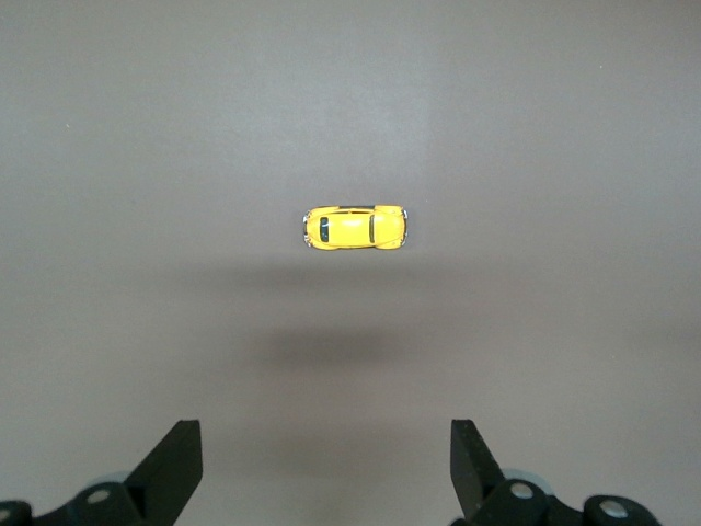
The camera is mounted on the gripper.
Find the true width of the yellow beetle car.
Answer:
That'd be about 0.042 m.
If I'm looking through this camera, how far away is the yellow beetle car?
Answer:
Looks like 0.434 m.
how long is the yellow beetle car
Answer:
I'd say 0.108 m.
